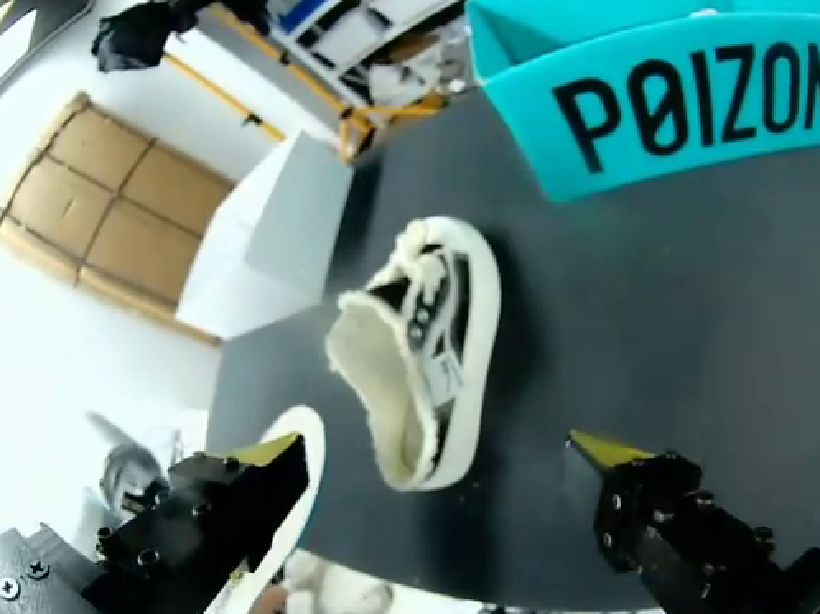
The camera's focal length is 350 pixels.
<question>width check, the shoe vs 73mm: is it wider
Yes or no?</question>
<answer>Yes.</answer>
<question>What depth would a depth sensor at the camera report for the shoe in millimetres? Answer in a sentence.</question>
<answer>It's about 244mm away.</answer>
